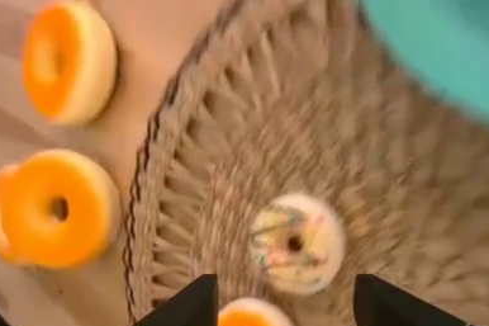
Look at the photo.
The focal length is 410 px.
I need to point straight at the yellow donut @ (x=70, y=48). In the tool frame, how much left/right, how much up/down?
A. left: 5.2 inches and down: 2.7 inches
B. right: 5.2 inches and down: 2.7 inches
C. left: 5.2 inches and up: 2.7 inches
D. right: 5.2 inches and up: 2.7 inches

C

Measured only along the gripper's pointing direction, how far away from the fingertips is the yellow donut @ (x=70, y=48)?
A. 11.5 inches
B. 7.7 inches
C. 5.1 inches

B

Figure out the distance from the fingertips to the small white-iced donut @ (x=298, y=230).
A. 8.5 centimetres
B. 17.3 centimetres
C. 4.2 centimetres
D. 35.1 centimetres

A

